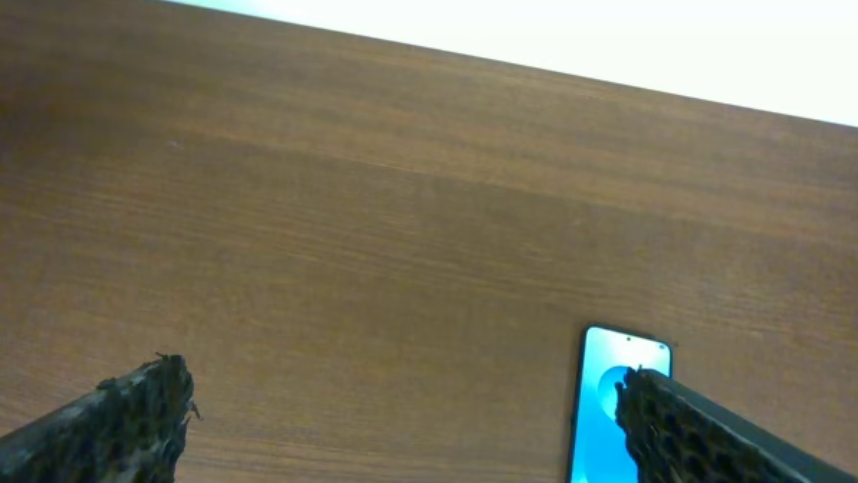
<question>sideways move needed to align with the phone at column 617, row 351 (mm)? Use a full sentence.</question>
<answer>The left-right offset of the phone at column 617, row 351 with respect to the end effector is 168 mm right.</answer>
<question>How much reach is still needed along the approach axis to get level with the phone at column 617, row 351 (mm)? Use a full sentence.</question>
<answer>Projected onto the approach axis, the distance from the fingertips to the phone at column 617, row 351 comes to 229 mm.</answer>
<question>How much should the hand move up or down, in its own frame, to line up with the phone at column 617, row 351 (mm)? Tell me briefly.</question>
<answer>You'd move 191 mm down.</answer>
